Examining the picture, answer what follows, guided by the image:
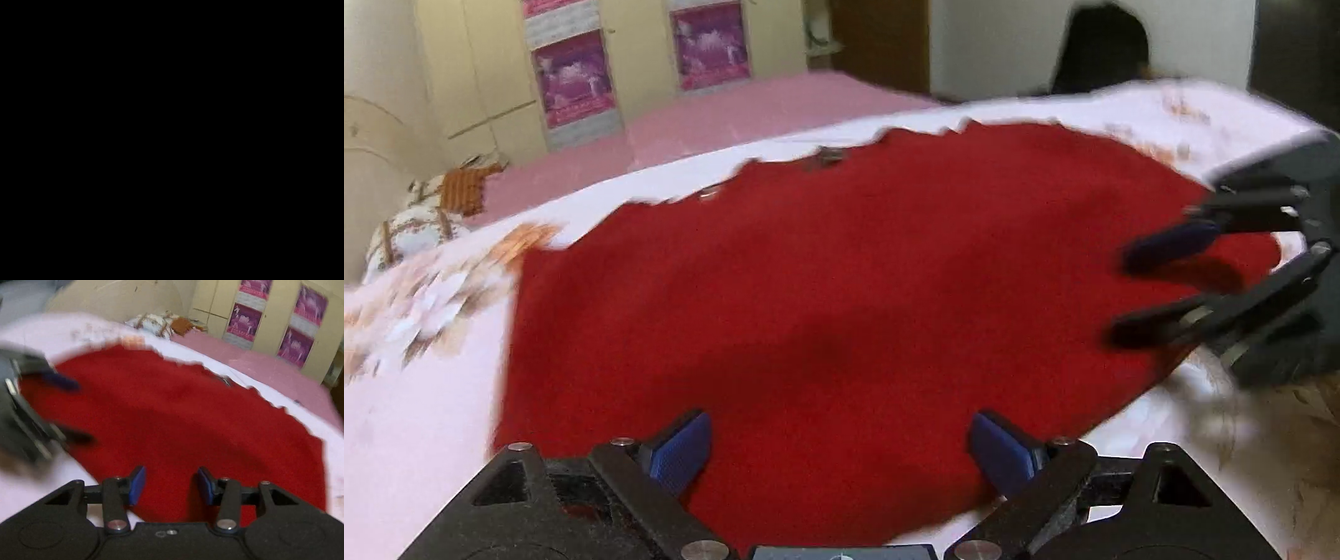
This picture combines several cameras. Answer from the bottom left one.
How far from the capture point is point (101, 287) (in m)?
1.059

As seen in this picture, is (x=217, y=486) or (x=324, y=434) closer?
(x=217, y=486)

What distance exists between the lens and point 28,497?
0.104m

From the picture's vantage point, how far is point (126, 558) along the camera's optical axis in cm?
4.2

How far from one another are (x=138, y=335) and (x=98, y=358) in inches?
8.97

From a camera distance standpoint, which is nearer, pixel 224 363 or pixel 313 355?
pixel 224 363

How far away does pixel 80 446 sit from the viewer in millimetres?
157

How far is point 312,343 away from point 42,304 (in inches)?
107.00

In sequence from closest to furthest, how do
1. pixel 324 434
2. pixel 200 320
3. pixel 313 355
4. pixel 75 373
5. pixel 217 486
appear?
pixel 217 486 < pixel 75 373 < pixel 324 434 < pixel 313 355 < pixel 200 320

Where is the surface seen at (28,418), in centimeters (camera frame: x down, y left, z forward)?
(-0.3, 11.4, 11.7)

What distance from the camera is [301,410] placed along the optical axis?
321 mm

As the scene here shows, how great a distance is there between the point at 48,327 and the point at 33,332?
0.057 metres

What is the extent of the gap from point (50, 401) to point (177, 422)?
0.495ft

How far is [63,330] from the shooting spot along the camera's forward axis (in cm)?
43.4

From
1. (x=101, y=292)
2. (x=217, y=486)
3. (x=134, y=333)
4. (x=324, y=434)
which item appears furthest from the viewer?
(x=101, y=292)

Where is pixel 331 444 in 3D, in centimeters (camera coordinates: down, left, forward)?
(4.2, -29.4, 25.0)

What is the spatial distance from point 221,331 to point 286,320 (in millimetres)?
899

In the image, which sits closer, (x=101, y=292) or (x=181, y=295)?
(x=101, y=292)

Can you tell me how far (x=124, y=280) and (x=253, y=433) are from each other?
1.595m

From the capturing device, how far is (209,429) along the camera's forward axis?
17.7cm

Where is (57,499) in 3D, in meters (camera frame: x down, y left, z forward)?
(0.037, 0.054, 0.070)

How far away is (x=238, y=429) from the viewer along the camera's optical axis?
191 millimetres

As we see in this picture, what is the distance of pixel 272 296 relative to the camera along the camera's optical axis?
5.441ft
